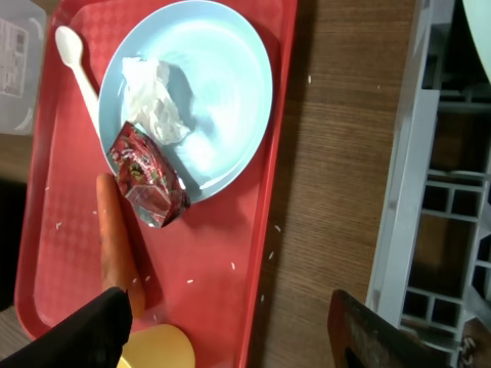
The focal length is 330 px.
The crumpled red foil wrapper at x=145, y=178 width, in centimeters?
about 5.0 cm
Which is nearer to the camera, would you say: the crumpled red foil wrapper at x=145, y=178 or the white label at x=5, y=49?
the crumpled red foil wrapper
